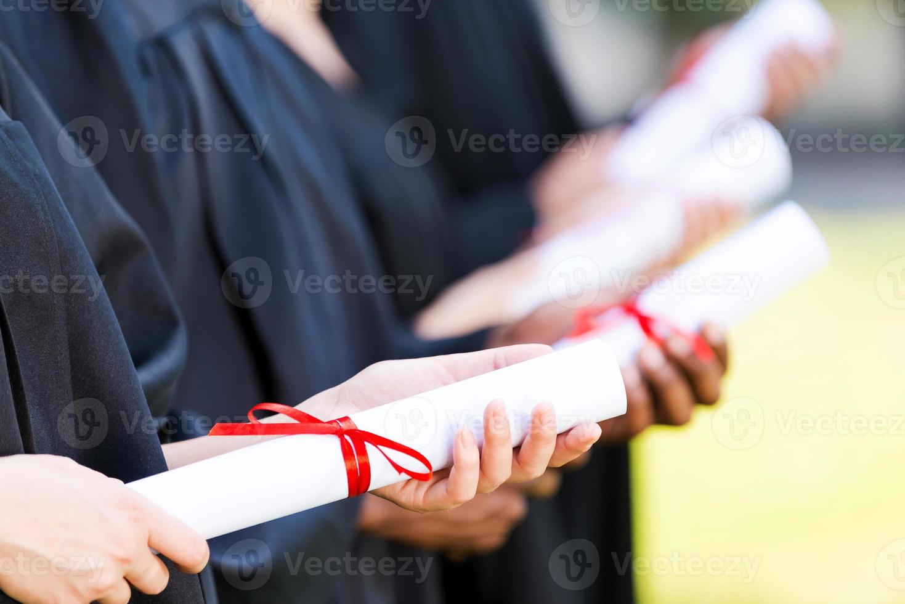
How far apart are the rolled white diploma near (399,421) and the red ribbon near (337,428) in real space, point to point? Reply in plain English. My estimate is 3.2cm.
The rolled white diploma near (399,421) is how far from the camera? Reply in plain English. Maybe 64.2cm.
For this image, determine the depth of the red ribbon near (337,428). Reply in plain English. The red ribbon near (337,428) sits about 63.5cm away.
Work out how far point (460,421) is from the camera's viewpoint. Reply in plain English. 64.7cm, roughly.
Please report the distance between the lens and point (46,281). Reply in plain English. 59.6cm, roughly.
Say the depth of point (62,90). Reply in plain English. 75.0cm, roughly.
